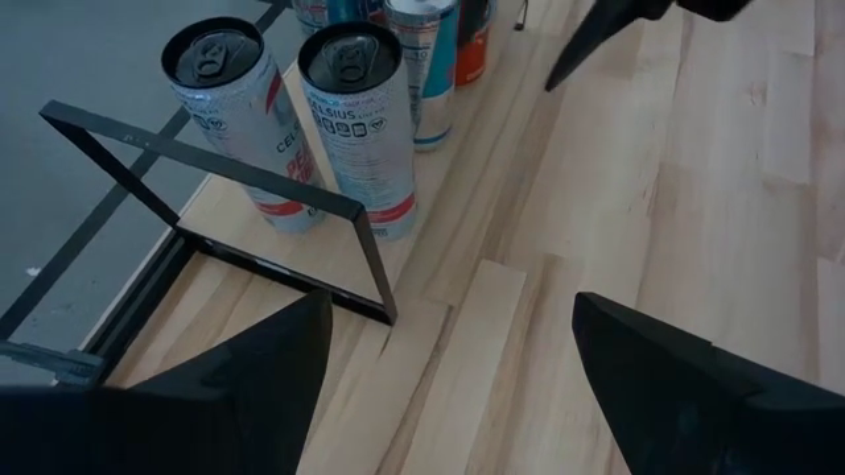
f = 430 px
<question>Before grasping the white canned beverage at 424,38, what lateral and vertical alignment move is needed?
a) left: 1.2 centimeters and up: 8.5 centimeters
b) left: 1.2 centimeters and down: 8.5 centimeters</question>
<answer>a</answer>
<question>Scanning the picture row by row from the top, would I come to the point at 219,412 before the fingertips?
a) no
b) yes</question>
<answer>a</answer>
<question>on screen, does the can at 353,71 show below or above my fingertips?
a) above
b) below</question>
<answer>a</answer>
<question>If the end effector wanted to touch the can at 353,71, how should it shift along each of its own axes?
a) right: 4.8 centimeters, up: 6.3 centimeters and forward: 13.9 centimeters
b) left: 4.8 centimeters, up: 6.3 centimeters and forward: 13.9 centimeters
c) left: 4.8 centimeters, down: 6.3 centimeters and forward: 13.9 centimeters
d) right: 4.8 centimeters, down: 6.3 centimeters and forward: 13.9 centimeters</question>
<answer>b</answer>
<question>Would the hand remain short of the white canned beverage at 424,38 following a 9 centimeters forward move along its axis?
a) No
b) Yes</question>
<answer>b</answer>
